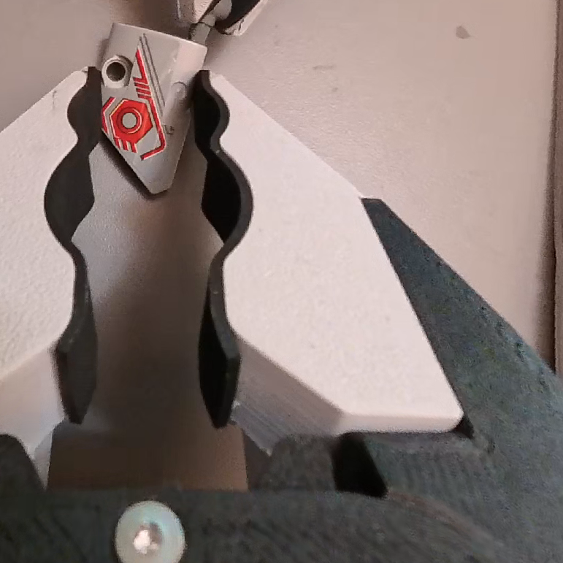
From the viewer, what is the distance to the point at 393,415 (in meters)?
0.073

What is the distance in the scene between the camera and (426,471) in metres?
0.070

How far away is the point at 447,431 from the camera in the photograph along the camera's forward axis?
0.242 ft

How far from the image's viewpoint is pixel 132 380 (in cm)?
14.2

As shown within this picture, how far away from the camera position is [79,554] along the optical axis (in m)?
0.053

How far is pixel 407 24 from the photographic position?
16.7 centimetres
